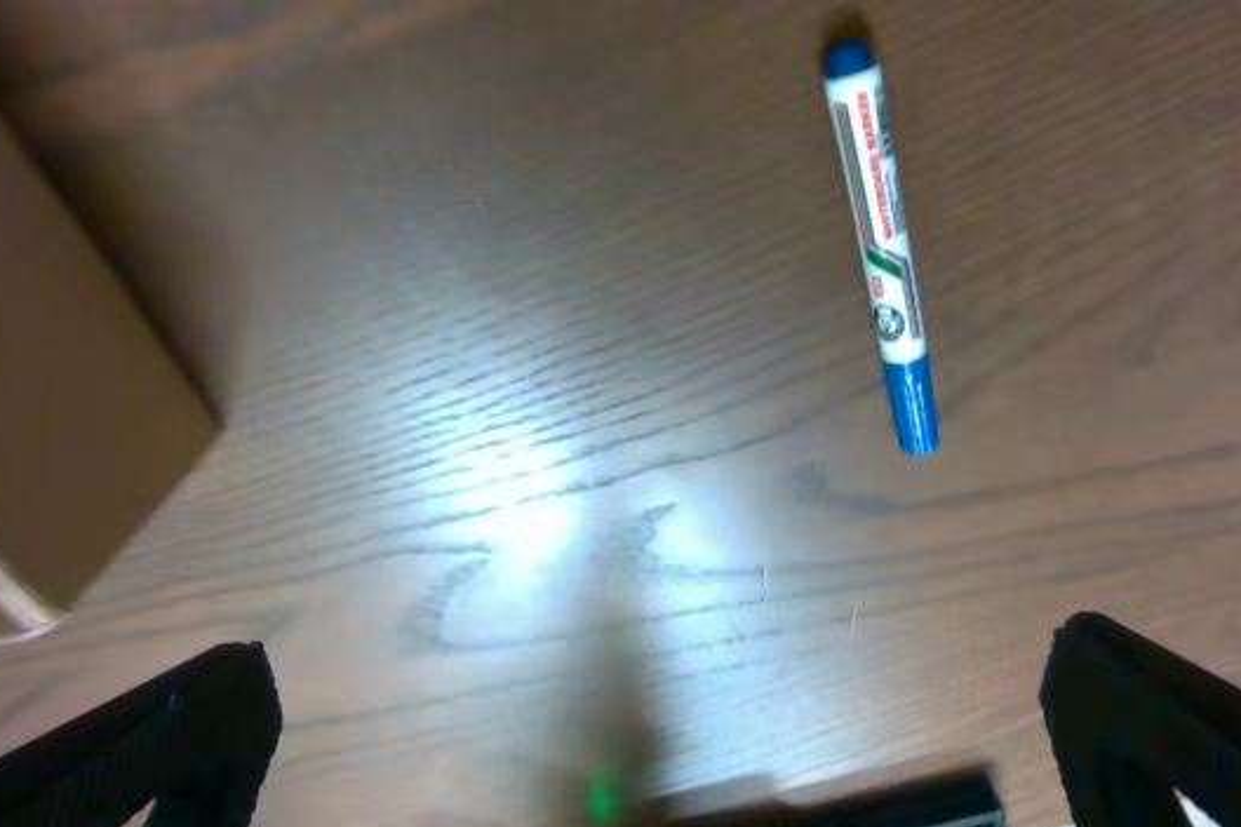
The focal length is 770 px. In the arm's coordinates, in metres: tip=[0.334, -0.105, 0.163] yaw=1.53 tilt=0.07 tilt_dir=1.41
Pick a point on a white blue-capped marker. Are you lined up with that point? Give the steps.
White blue-capped marker: at (854, 71)
Spot straight below the gripper: (598, 299)
Error right in the picture ≈ 0.072 m
Error up in the picture ≈ 0.071 m
Picture right, in the arm's axes = (cos(yaw), sin(yaw)) = (cos(1.53), sin(1.53)) = (0.041, 0.999)
Picture up, in the arm's axes = (-sin(yaw), cos(yaw)) = (-0.999, 0.041)
Move = error right × picture right + error up × picture up = 0.072 × (0.041, 0.999) + 0.071 × (-0.999, 0.041) = (-0.068, 0.075) m
Goal = tip + move = (0.334, -0.105) + (-0.068, 0.075) = (0.266, -0.030) m
Distance to move = √((-0.068)² + 0.075²) = 0.101 m
Lined up (within 0.02 m)? 0.101 ≥ 0.02, so no
